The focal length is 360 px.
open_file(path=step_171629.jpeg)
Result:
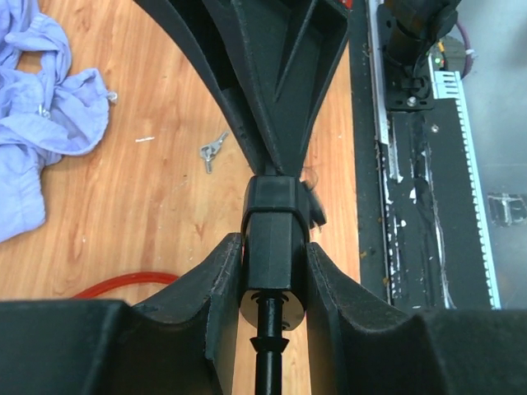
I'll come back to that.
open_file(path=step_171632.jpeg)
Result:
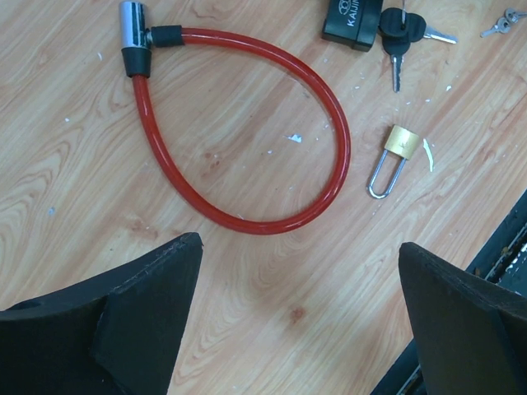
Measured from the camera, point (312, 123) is 344 mm away.
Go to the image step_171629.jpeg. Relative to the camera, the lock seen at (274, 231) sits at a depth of 125 mm.
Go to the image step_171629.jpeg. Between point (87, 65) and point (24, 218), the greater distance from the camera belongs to point (87, 65).
